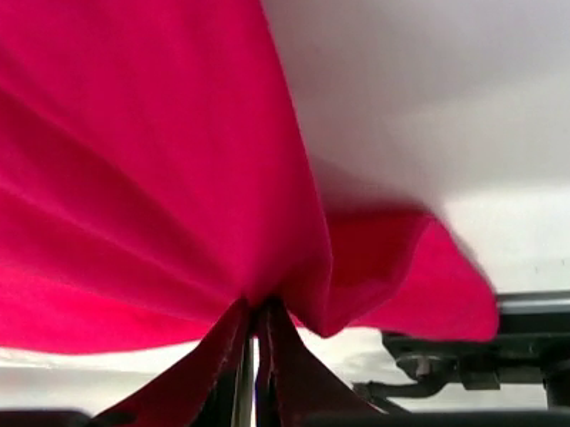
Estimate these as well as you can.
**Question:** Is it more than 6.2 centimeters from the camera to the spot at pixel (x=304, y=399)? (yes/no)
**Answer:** Yes.

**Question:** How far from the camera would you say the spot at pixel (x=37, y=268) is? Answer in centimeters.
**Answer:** Roughly 22.0 centimeters.

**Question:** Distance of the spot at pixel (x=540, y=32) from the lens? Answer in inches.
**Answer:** Roughly 4.6 inches.

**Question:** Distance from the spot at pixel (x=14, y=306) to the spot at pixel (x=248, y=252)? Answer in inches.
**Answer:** Roughly 7.5 inches.

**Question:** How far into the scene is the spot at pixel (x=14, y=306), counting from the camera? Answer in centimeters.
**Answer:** Roughly 27.9 centimeters.

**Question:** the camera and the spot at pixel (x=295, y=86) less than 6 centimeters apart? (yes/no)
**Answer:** No.

